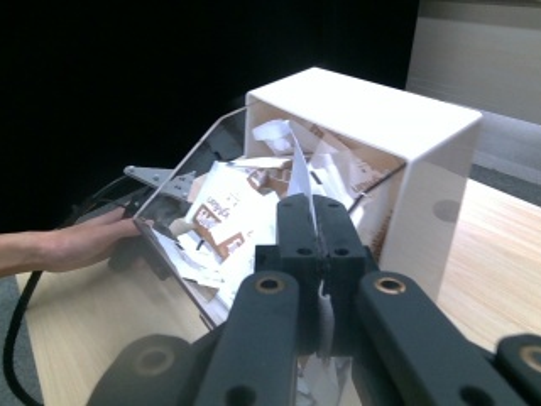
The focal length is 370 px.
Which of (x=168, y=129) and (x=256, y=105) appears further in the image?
(x=168, y=129)

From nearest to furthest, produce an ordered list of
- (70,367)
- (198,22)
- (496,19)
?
(70,367) → (198,22) → (496,19)

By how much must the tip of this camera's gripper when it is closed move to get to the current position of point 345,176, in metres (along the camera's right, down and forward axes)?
(0.033, -0.021, 0.098)

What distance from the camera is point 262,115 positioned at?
0.265 metres

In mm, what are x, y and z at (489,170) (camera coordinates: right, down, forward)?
(1065, -161, 1763)

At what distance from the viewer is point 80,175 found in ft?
2.549

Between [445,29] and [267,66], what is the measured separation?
1.000 metres

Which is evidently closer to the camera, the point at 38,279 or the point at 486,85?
the point at 38,279

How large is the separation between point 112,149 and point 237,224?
0.668 meters

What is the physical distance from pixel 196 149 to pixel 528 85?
5.407 ft

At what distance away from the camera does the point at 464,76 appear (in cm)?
158.1

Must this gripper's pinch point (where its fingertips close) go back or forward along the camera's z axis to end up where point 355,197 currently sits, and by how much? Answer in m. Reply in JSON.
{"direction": "forward", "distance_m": 0.094}

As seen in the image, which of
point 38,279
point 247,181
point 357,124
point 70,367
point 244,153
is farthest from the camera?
point 38,279

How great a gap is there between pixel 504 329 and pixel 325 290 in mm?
372

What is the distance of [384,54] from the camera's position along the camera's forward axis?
1.299 m

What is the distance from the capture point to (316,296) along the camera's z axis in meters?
0.082

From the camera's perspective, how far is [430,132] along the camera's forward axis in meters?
0.186

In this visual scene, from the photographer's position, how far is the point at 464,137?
19.2cm

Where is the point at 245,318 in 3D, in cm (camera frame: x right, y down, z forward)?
(-0.4, 1.9, 6.1)

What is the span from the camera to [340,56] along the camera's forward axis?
115.1 cm

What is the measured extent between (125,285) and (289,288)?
1.484 ft

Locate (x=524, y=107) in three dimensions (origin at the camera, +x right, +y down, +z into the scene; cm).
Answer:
(104.3, -39.2, 148.0)

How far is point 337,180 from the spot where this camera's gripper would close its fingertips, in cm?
10.1

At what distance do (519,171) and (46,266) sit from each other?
6.172 feet

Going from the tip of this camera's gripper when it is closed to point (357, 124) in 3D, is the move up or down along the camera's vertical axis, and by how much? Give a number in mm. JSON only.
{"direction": "up", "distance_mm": 50}

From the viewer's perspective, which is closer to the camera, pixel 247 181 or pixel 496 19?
pixel 247 181

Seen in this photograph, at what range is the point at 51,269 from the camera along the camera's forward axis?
1.370 ft
